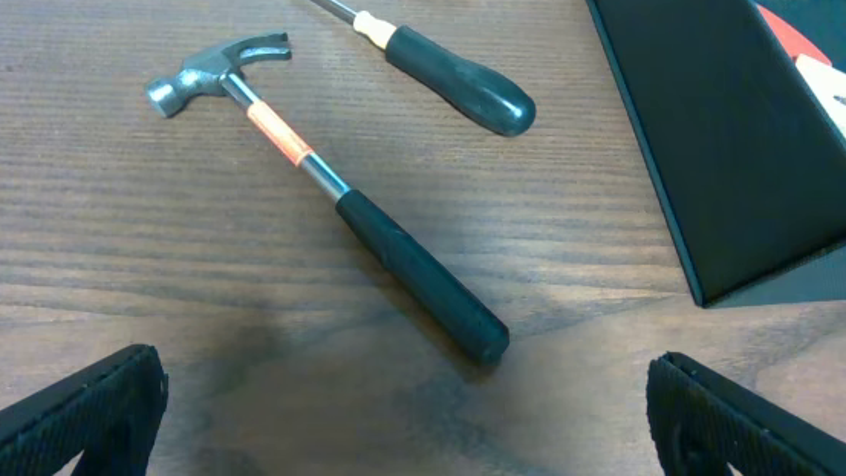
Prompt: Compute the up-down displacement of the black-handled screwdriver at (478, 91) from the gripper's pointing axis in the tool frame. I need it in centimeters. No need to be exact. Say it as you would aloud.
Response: Two centimetres up

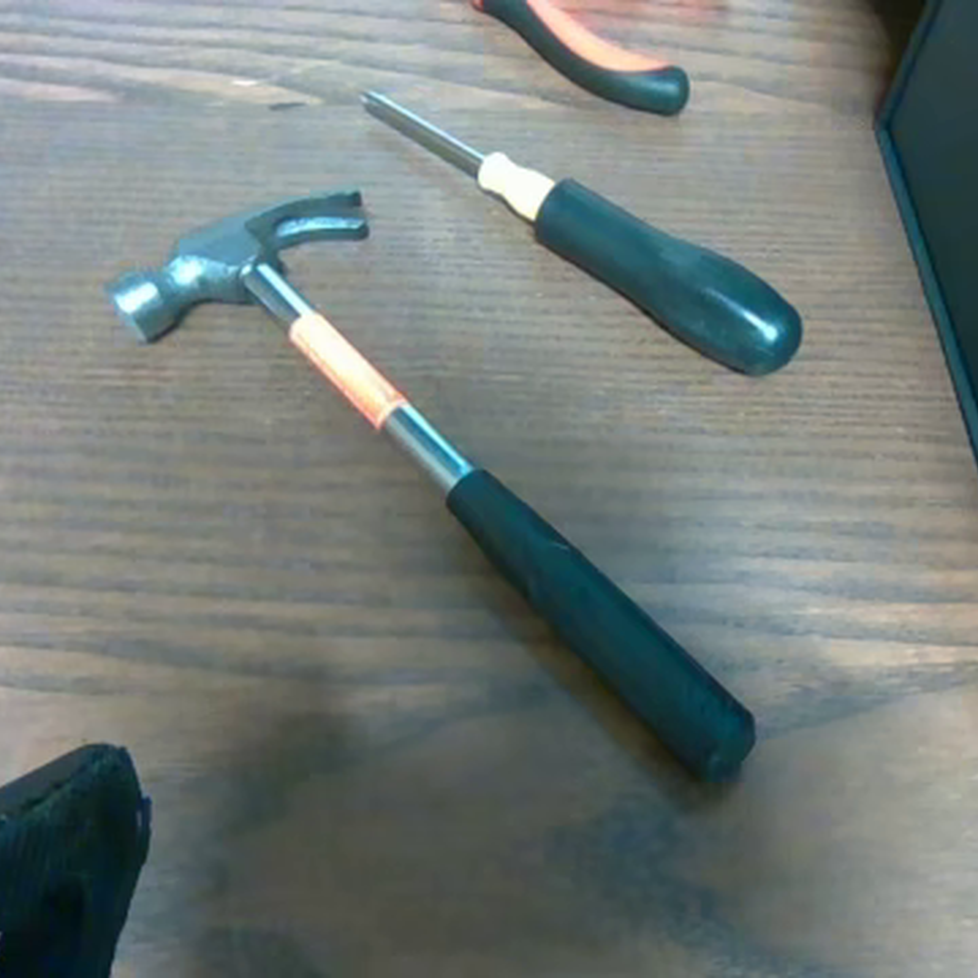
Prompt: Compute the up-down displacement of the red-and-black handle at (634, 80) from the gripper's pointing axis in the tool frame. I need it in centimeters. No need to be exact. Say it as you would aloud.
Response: Seven centimetres up

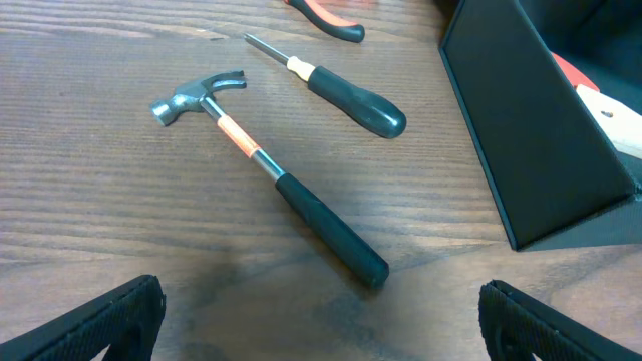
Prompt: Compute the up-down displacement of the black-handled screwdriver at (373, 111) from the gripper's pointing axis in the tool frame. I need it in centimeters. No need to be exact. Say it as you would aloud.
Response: Two centimetres up

